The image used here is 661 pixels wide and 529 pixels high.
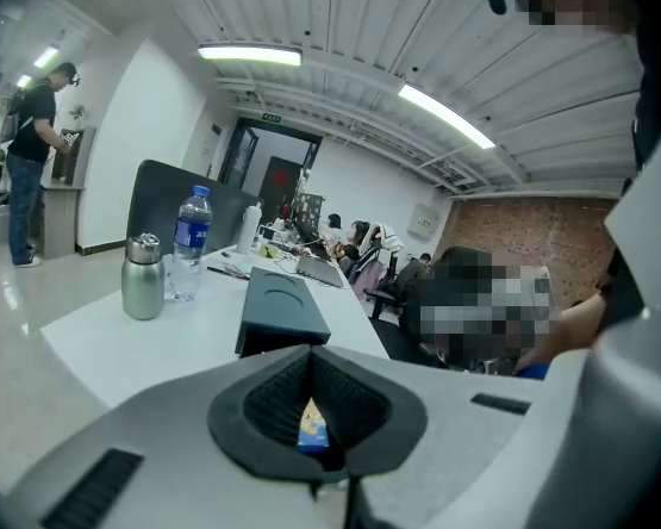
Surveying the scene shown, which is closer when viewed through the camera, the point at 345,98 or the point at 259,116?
the point at 345,98

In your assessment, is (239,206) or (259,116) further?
(259,116)

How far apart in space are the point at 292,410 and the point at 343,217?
379.7 cm

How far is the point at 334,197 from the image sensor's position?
3.62 meters

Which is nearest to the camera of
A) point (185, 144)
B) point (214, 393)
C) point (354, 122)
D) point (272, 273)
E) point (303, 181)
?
point (214, 393)

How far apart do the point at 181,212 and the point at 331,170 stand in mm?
3758

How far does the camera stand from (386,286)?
3.02 m

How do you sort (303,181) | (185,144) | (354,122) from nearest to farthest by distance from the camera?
(303,181)
(185,144)
(354,122)

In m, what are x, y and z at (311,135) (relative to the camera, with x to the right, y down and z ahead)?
(-0.353, -2.760, 3.310)

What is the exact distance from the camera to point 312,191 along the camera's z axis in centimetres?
356.2

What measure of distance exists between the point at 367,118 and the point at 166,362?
3320 mm

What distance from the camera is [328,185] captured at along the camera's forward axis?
3558mm

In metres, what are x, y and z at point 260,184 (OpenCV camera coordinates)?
(-1.568, -1.841, 3.663)

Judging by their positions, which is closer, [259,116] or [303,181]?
[303,181]

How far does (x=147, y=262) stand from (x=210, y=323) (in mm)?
157

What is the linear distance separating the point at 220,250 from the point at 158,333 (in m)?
0.49

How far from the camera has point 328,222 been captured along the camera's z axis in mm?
2833

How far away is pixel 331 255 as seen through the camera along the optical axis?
1342 mm

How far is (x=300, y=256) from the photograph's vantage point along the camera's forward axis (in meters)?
0.99

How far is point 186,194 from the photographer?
0.30 meters

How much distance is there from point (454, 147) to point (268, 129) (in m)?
3.59

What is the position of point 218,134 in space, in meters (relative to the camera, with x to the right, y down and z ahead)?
(-2.067, -2.505, 2.553)

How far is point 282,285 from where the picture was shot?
0.41 meters
